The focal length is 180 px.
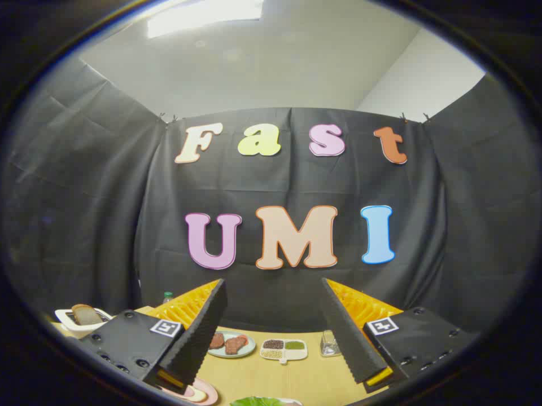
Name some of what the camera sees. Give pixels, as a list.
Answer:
- bread slice (84, 313)
- leafy greens (257, 401)
- table (284, 378)

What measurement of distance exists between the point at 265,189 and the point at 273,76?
1906 millimetres

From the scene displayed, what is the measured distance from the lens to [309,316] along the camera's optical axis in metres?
0.67

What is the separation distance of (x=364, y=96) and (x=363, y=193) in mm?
2134

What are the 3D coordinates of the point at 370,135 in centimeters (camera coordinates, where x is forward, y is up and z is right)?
(90.2, 46.4, 57.2)

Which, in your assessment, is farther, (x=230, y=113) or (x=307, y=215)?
(x=230, y=113)

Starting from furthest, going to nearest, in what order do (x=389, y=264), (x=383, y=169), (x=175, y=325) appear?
(x=383, y=169) → (x=389, y=264) → (x=175, y=325)

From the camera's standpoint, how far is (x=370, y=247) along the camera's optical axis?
717 mm

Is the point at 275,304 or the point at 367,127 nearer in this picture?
the point at 275,304

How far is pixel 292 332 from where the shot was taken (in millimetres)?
659

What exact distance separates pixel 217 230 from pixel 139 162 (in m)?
0.79

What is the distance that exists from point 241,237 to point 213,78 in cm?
222.7

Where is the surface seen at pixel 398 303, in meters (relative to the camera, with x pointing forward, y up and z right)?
(0.596, -0.548, 0.608)

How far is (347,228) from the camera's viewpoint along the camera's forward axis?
766 mm

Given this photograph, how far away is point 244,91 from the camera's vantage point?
1.94m

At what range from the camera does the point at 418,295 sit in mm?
574

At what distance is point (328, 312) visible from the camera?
10.2cm

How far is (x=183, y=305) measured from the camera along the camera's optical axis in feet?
0.29
